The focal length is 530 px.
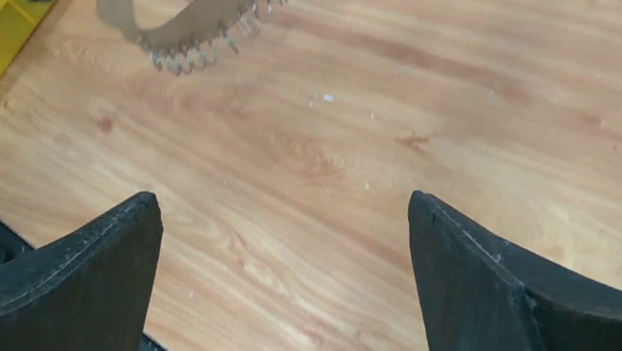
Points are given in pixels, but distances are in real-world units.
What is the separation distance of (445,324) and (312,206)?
25.1cm

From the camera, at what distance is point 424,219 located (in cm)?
13.2

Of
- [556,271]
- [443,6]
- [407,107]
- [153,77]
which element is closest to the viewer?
[556,271]

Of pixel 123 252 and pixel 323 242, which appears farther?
pixel 323 242

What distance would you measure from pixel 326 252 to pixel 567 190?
0.15 meters

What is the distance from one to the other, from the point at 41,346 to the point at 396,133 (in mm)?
313

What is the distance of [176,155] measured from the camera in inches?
16.31

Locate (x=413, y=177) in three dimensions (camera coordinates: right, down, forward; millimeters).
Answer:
(68, 1, 355)

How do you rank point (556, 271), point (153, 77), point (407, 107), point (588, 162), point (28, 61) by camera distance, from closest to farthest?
1. point (556, 271)
2. point (588, 162)
3. point (407, 107)
4. point (153, 77)
5. point (28, 61)

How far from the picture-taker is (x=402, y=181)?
0.36 m

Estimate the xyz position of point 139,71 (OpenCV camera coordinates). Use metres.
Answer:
(-0.154, -0.093, 0.460)

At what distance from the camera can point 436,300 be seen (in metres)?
0.12

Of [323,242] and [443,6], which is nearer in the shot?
[323,242]

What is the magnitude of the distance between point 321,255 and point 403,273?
0.05 m

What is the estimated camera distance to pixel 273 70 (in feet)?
1.38

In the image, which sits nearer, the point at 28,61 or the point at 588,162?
the point at 588,162

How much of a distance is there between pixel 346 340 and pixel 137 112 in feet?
0.84

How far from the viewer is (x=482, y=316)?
0.313ft

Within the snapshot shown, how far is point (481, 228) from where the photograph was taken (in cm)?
11.4

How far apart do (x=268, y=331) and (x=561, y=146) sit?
0.715 ft

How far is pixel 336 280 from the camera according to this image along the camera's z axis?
342 millimetres

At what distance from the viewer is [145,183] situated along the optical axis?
1.353ft

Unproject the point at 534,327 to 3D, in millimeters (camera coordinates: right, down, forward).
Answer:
(31, 21, 75)
